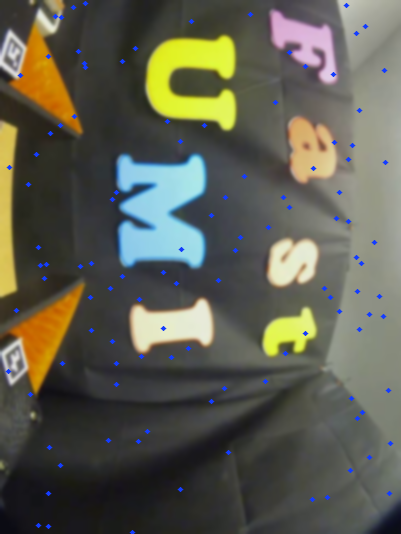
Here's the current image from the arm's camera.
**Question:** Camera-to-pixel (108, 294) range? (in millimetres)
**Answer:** approximately 733 mm

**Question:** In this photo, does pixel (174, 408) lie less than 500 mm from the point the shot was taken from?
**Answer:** no

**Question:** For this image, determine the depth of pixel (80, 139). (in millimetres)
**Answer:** approximately 590 mm

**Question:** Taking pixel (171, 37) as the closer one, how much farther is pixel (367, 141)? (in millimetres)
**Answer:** approximately 905 mm

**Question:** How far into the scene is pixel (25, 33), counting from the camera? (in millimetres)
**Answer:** approximately 44 mm

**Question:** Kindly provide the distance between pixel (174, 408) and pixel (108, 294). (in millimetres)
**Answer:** approximately 450 mm

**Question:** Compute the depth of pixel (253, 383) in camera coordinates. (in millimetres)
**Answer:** approximately 924 mm

